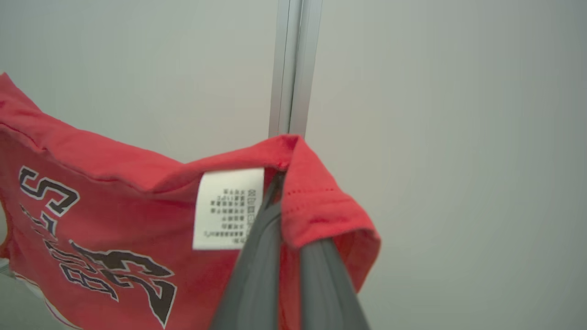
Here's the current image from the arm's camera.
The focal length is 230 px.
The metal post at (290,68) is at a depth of 0.377 metres.
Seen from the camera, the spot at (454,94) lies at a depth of 0.324 metres.
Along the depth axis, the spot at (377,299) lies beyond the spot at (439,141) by 0.100 metres.
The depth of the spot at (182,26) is 0.399 metres.
